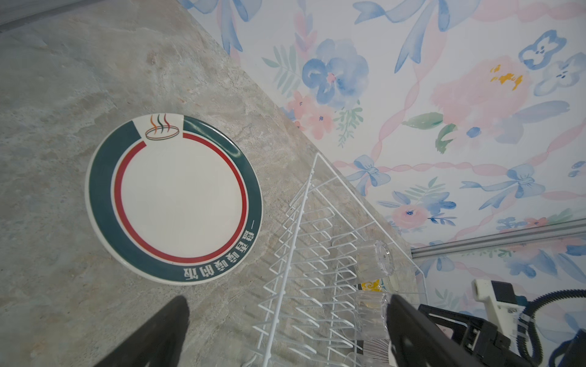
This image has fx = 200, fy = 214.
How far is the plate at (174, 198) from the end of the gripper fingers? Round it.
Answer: roughly 9 inches
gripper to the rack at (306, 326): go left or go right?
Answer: right
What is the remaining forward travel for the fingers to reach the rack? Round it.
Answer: roughly 6 inches
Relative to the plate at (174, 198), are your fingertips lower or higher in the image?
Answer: lower
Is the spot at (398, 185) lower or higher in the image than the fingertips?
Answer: higher
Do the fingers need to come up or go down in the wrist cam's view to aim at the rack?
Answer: down
